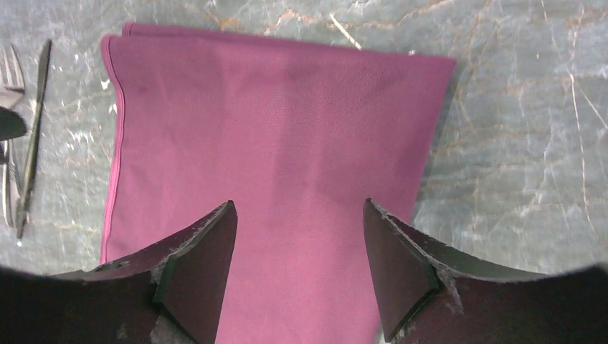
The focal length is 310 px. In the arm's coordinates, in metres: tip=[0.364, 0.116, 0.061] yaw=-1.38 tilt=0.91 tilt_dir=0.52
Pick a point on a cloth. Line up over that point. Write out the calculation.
Cloth: pixel (282, 125)
Where the gripper would land: (331, 195)
Offset right in the image ≈ -0.034 m
Offset up in the image ≈ 0.046 m
Image right, in the arm's axes = (cos(yaw), sin(yaw)) = (cos(-1.38), sin(-1.38)) = (0.190, -0.982)
Image up, in the arm's axes = (-sin(yaw), cos(yaw)) = (0.982, 0.190)
Move = offset right × image right + offset up × image up = -0.034 × (0.190, -0.982) + 0.046 × (0.982, 0.190) = (0.039, 0.042) m
Goal = tip + move = (0.364, 0.116) + (0.039, 0.042) = (0.403, 0.158) m
Distance to move = √(0.039² + 0.042²) = 0.057 m
Lined up before moving (within 0.02 m)? 0.057 ≥ 0.02, so no
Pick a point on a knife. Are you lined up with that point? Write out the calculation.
Knife: pixel (45, 55)
Where the gripper would land: (331, 195)
Offset right in the image ≈ -0.291 m
Offset up in the image ≈ 0.127 m
Image right, in the arm's axes = (cos(yaw), sin(yaw)) = (cos(-1.38), sin(-1.38)) = (0.190, -0.982)
Image up, in the arm's axes = (-sin(yaw), cos(yaw)) = (0.982, 0.190)
Move = offset right × image right + offset up × image up = -0.291 × (0.190, -0.982) + 0.127 × (0.982, 0.190) = (0.069, 0.310) m
Goal = tip + move = (0.364, 0.116) + (0.069, 0.310) = (0.433, 0.426) m
Distance to move = √(0.069² + 0.310²) = 0.318 m
Lined up (within 0.02 m)? 0.318 ≥ 0.02, so no
